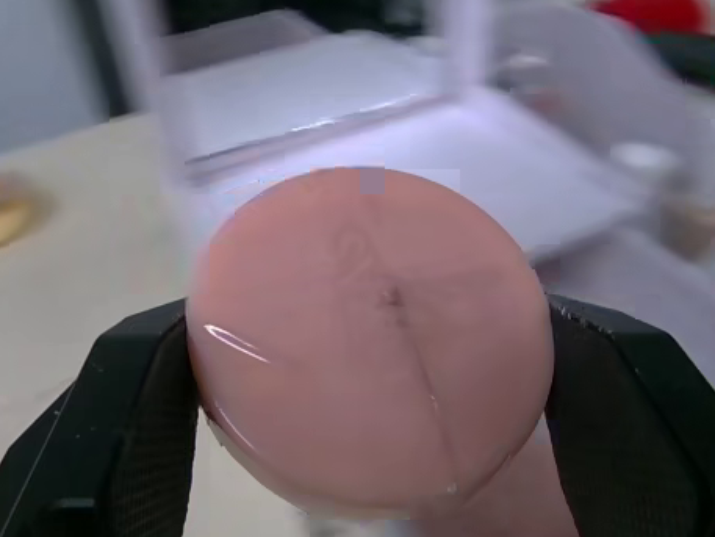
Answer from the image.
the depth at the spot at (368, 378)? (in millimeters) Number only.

87

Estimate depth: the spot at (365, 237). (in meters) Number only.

0.10

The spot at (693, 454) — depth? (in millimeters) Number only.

64

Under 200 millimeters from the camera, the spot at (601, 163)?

no

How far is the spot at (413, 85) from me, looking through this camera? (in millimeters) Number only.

353

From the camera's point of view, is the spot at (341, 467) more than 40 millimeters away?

yes

